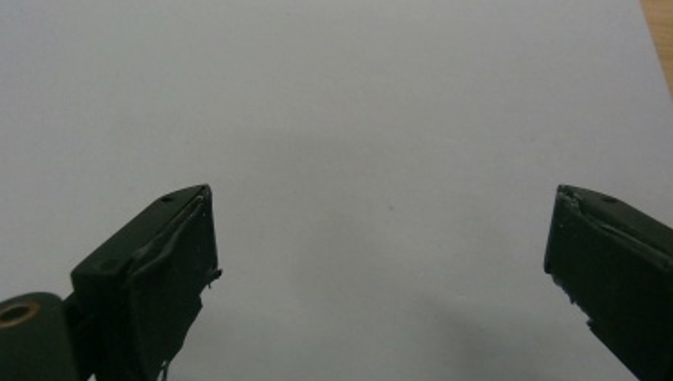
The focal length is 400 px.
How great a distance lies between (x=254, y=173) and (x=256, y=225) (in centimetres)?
2.4

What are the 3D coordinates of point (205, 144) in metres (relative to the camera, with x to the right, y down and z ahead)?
(-0.056, -0.020, 0.171)

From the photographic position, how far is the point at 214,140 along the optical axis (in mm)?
172

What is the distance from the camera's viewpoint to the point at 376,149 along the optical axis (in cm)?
16.7

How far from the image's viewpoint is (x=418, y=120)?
6.88 inches

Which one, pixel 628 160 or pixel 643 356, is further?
pixel 628 160

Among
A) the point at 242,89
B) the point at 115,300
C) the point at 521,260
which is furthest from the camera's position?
the point at 242,89

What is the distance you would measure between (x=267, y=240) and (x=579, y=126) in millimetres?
142

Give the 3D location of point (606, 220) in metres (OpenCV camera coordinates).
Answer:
(0.052, 0.006, 0.074)

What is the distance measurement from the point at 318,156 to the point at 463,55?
0.319 feet

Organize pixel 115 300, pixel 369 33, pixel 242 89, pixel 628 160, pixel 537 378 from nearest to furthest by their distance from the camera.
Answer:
pixel 115 300 → pixel 537 378 → pixel 628 160 → pixel 242 89 → pixel 369 33

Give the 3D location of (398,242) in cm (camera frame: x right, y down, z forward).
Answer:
(2.2, 1.9, 14.3)

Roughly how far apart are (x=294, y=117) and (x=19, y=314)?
13.2cm

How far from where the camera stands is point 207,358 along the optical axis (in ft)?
0.402

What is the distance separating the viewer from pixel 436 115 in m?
0.176

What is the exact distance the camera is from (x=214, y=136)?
17.3cm

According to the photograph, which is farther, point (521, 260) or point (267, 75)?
point (267, 75)

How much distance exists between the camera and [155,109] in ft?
0.601

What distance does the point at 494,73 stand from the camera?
0.625ft

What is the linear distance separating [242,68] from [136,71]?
5.3 centimetres

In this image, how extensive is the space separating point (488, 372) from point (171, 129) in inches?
6.13

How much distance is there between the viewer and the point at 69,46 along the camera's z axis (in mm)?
213

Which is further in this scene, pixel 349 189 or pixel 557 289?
pixel 349 189
